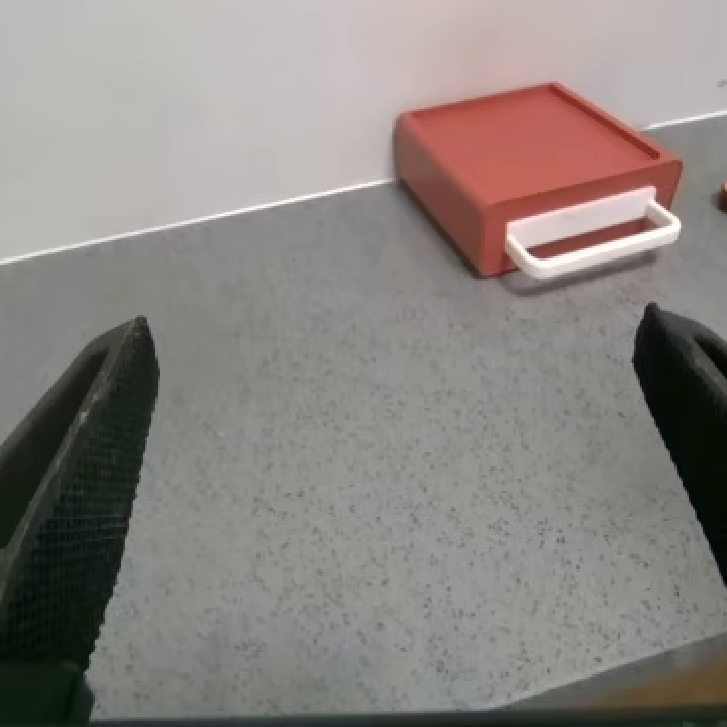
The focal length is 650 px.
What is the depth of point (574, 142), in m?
0.626
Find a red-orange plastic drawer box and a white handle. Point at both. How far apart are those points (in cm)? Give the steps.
Red-orange plastic drawer box: pixel (542, 182), depth ≈ 57.7 cm
White handle: pixel (546, 229), depth ≈ 57.9 cm
Gap across the image ≈ 4.1 cm
Depth gap = 57.9 − 57.7 = 0.2 cm
Total distance = √(gap across the image² + depth gap²) = √(4.1² + 0.2²) = 4.1 cm
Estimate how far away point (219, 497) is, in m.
0.449
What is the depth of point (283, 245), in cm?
67.4
